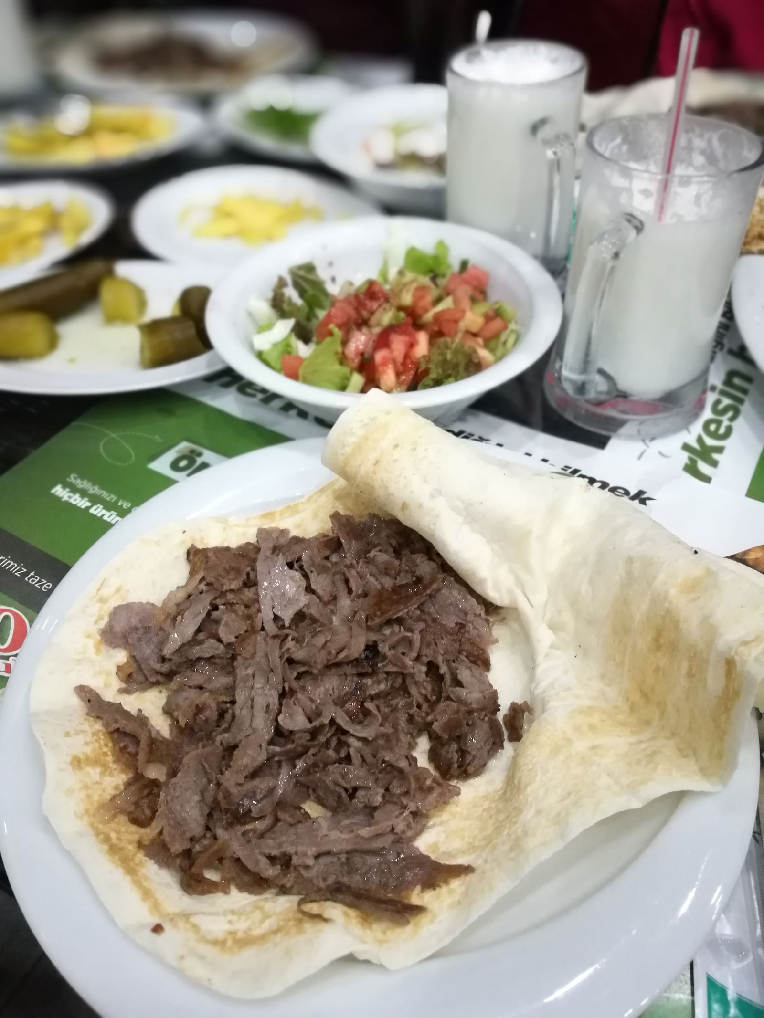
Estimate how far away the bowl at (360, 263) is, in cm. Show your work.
Edge pixels: (205, 319), (562, 312)
Real size ~ 21.0 cm
Size in pixels = sqrt((562 - 205)**2 + (319 - 312)**2) = 357 px
Focal length ~ 790 px
Distance = focal length * real size / size in pixels = 790 * 21.0 / 357 = 46.5 cm
